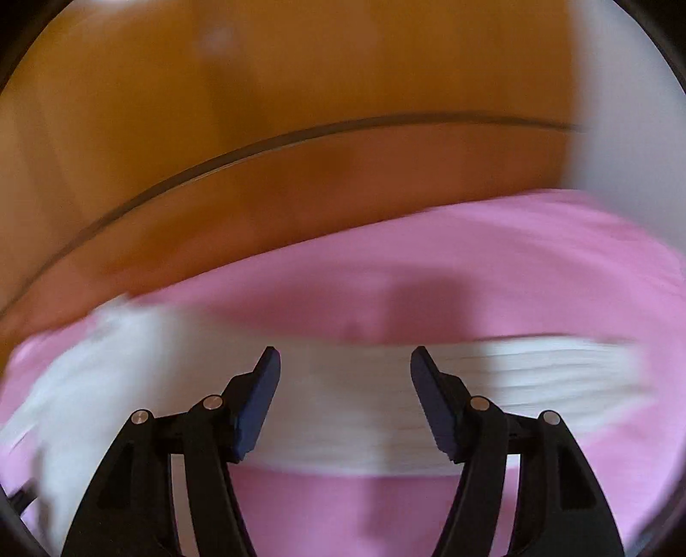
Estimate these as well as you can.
<question>Which is farther away in this picture, the spot at pixel (346, 113) or the spot at pixel (178, 262)?</question>
<answer>spot at pixel (178, 262)</answer>
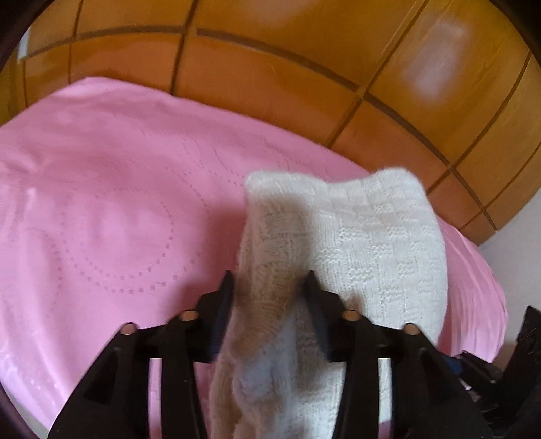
<question>Which is farther away in this picture, the spot at pixel (136, 212) or the spot at pixel (296, 200)?</question>
<answer>spot at pixel (136, 212)</answer>
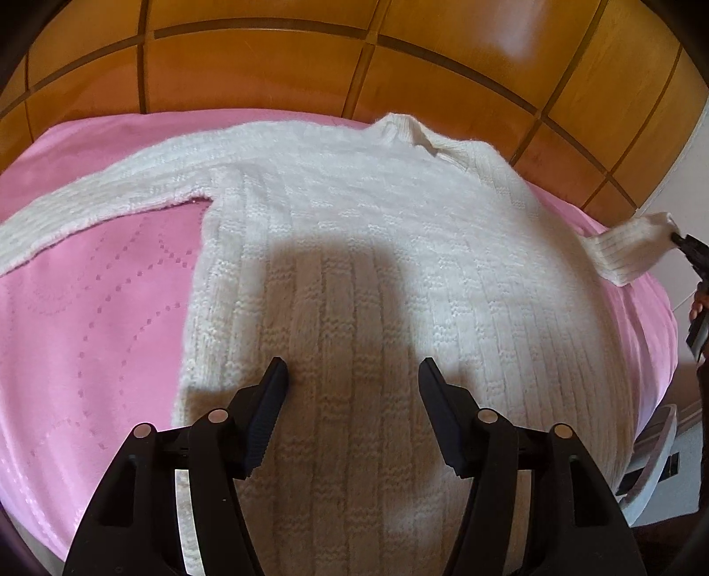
<question>Which is farther away in this picture, the spot at pixel (285, 496) or the spot at pixel (311, 241)?</question>
<answer>spot at pixel (311, 241)</answer>
